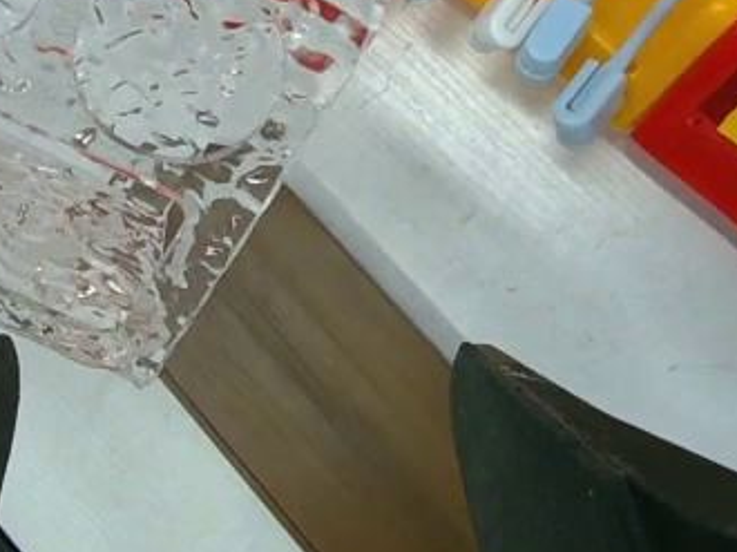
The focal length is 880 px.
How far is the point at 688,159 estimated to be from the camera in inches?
13.40

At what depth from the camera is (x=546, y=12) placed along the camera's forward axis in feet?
1.051

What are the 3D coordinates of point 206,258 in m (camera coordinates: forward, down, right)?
(0.171, -0.004, -0.032)

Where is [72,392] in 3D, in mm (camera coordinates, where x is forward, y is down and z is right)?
(429, 59, -149)

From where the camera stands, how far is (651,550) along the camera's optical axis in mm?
81

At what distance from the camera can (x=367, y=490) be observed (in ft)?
1.240

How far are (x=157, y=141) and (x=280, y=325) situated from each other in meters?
0.227

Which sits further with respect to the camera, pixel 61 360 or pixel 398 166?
pixel 61 360

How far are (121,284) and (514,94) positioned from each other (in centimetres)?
24.8

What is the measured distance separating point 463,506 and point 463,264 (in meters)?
0.101

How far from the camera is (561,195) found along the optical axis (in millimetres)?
384

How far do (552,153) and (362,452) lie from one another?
150 mm

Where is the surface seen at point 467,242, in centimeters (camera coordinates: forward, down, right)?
(39.2, -1.5, 4.2)

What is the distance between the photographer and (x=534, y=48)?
1.044ft

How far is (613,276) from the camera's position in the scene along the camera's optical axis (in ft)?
1.253

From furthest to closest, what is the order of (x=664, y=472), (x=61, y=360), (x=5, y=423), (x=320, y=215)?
1. (x=61, y=360)
2. (x=320, y=215)
3. (x=5, y=423)
4. (x=664, y=472)

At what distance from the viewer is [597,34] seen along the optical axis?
0.336 m

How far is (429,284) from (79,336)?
0.765 ft

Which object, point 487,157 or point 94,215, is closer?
point 94,215

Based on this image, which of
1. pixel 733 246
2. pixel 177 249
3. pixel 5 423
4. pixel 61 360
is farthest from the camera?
pixel 61 360

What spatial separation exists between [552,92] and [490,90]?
0.026 meters

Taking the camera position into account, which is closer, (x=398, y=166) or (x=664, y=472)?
(x=664, y=472)

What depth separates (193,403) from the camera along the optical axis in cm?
39.1
